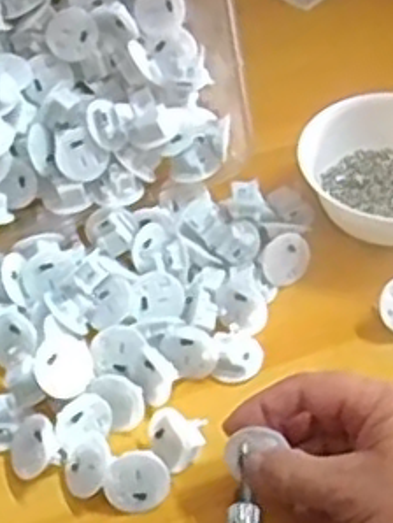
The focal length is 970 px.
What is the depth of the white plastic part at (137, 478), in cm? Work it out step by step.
Endpoints: (103, 482), (170, 482)
Real size ≈ 3.5 cm
Apparent size = 170 - 103 = 67 px
Depth = focal length × real size / apparent size = 970 × 3.5 / 67 = 50.7 cm
